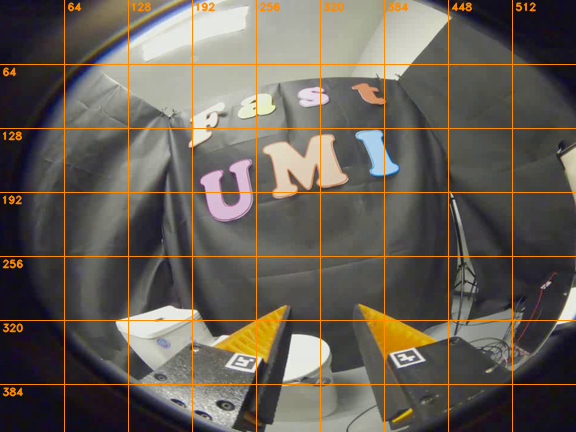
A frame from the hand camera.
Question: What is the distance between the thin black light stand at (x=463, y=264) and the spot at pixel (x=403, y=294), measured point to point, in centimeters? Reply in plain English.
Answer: The thin black light stand at (x=463, y=264) and the spot at pixel (x=403, y=294) are 47.4 cm apart.

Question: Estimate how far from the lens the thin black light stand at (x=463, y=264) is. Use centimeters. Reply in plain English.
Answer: The distance from the camera to the thin black light stand at (x=463, y=264) is 73.2 cm.

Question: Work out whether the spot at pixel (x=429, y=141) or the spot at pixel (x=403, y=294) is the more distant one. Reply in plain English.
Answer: Comparing the spot at pixel (x=429, y=141) with the spot at pixel (x=403, y=294), the object at greater depth is the spot at pixel (x=429, y=141).

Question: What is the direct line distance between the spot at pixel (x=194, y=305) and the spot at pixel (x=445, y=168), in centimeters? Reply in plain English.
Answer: The actual distance between the spot at pixel (x=194, y=305) and the spot at pixel (x=445, y=168) is close to 160.2 cm.

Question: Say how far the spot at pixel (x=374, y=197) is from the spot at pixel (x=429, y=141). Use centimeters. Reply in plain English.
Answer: Between the spot at pixel (x=374, y=197) and the spot at pixel (x=429, y=141), the distance is 59.7 cm.

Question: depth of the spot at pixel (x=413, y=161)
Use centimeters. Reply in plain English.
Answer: In this image, the depth of the spot at pixel (x=413, y=161) is roughly 81.4 cm.

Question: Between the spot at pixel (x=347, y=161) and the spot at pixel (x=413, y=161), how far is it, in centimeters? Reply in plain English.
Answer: A straight line from the spot at pixel (x=413, y=161) to the spot at pixel (x=347, y=161) would be 36.5 cm long.

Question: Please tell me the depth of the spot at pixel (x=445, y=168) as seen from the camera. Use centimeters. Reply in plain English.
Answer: Relative to the camera, the spot at pixel (x=445, y=168) sits at a depth of 80.0 cm.

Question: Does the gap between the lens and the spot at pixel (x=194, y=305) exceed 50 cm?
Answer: yes

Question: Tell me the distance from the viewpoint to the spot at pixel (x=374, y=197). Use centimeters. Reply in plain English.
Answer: The spot at pixel (x=374, y=197) is at a depth of 84.2 cm.

